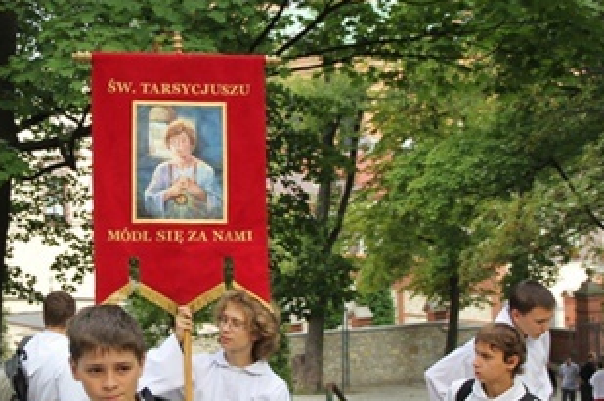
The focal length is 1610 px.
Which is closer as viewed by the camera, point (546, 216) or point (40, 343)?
point (40, 343)

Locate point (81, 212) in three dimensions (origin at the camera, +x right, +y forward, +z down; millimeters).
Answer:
(-3031, 22020, 160)

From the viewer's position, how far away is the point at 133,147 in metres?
9.99

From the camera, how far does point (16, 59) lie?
1483cm

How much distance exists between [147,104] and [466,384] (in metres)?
3.25

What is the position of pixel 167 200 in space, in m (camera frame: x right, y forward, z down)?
(-0.82, 9.79, 0.00)

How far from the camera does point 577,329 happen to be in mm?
62016

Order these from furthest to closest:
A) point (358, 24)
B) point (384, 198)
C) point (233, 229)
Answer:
1. point (384, 198)
2. point (358, 24)
3. point (233, 229)

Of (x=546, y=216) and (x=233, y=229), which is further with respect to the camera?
(x=546, y=216)

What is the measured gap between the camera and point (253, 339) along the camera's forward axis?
8.19 m

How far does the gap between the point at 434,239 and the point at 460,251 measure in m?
0.74

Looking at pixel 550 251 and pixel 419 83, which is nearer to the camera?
pixel 419 83

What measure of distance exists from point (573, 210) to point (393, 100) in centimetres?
487

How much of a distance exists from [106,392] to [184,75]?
18.0ft

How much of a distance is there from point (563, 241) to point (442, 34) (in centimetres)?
1692

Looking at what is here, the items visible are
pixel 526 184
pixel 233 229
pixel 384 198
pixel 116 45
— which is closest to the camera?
pixel 233 229

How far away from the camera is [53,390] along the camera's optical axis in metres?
10.5

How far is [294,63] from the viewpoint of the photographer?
19684mm

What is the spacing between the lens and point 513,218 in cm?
3469

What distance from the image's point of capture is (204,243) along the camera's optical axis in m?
9.66

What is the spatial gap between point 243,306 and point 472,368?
1.32 m

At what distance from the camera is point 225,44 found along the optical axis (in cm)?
1516

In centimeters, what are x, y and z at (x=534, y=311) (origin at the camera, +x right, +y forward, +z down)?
(122, 860, 59)
